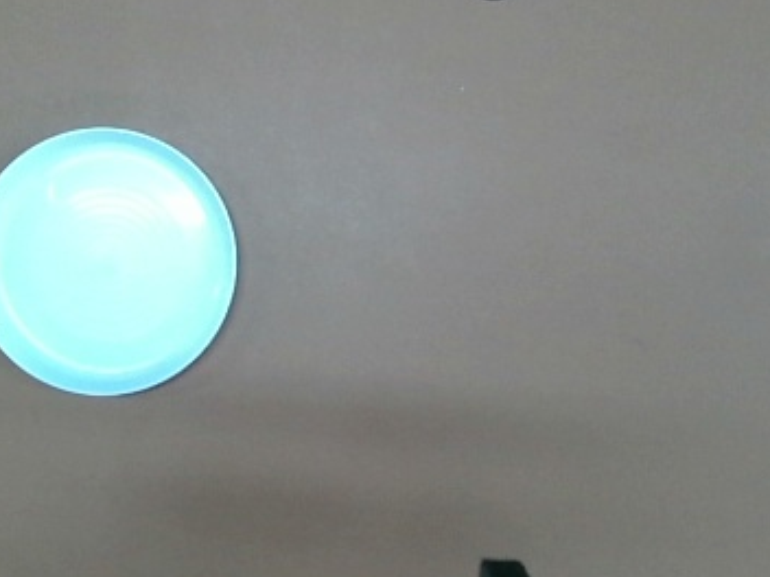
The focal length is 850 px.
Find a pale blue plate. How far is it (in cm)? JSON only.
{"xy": [101, 245], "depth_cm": 59.8}
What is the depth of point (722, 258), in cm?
60.1
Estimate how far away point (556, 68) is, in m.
0.601
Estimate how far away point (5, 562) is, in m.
0.599
